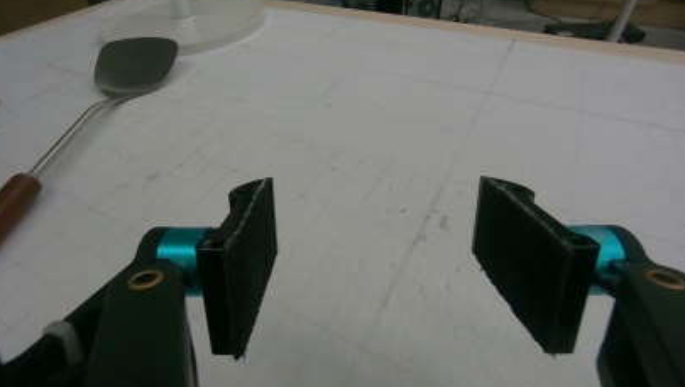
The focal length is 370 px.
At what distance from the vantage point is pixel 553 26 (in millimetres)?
1976

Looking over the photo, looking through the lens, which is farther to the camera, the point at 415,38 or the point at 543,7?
the point at 543,7

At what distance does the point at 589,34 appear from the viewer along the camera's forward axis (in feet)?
6.08

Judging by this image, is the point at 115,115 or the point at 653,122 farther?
the point at 115,115

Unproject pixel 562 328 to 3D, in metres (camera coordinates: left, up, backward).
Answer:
(-0.043, -0.026, -0.072)

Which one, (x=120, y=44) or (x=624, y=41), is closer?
(x=120, y=44)

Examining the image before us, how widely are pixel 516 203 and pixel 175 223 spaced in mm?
201

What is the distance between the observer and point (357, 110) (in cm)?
30.9

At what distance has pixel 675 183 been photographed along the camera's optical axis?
233mm

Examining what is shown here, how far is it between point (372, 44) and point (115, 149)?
0.915 feet

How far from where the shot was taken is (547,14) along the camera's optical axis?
216.7 cm

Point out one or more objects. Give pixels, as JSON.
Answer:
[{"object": "spatula", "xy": [107, 97]}]

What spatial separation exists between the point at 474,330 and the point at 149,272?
0.15m

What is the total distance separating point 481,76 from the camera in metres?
0.34

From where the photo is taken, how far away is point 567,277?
0.07 metres

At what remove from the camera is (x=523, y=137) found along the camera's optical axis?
27.4cm

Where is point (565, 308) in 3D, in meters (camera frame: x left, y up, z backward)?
(-0.043, -0.022, -0.070)

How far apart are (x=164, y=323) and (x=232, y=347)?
0.065ft
